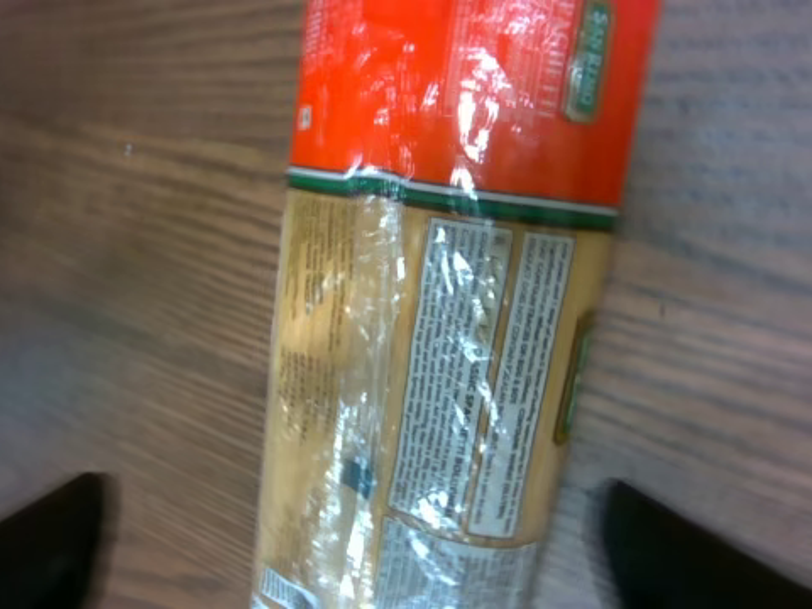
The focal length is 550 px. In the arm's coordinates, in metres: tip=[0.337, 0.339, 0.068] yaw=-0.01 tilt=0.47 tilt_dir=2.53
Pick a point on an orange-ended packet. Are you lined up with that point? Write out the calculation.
Orange-ended packet: at (437, 339)
Spot straight below the gripper: (421, 422)
Gap right in the picture ≈ 0.004 m
Gap up in the picture ≈ 0.021 m
Picture right, in the arm's axes = (cos(yaw), sin(yaw)) = (cos(-0.01), sin(-0.01)) = (1.000, -0.010)
Picture up, in the arm's axes = (-sin(yaw), cos(yaw)) = (0.010, 1.000)
Move = gap right · picture right + gap up · picture up = 0.004 · (1.000, -0.010) + 0.021 · (0.010, 1.000) = (0.004, 0.021) m
New position = tip + move = (0.337, 0.339) + (0.004, 0.021) = (0.341, 0.360) m
Distance to move = √(0.004² + 0.021²) = 0.021 m
Lined up (within 0.02 m)? 0.021 ≥ 0.02, so no
